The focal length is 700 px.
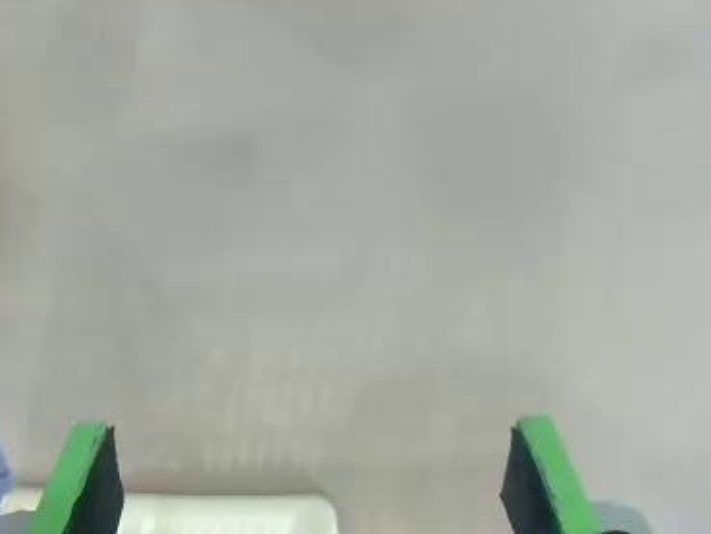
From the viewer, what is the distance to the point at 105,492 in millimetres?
121

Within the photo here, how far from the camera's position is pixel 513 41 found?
342 mm

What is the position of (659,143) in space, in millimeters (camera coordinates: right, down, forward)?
(168, -65, 355)

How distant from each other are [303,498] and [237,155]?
22.7 centimetres

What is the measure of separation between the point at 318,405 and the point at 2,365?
0.218 m

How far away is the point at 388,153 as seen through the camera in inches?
14.45

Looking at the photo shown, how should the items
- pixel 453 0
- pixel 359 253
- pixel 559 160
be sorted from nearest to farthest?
pixel 453 0, pixel 559 160, pixel 359 253

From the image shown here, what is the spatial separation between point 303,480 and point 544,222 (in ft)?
0.733

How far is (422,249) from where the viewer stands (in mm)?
384

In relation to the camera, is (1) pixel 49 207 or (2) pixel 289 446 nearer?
(1) pixel 49 207

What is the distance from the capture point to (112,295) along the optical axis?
40.7cm

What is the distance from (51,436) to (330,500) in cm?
19.9

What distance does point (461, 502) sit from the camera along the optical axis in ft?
1.449

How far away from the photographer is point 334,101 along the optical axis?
0.359 meters

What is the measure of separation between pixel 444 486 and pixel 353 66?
267 millimetres

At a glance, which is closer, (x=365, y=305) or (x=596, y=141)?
(x=596, y=141)

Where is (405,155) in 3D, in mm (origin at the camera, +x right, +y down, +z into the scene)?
(27, -59, 367)

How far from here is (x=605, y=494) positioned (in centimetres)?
43.4

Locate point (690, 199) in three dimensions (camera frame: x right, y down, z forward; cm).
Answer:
(19.0, -3.6, 36.4)

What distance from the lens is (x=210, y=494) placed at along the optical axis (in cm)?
45.3

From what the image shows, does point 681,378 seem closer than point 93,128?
No

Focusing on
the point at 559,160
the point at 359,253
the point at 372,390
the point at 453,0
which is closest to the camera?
the point at 453,0

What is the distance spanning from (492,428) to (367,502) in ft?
0.319
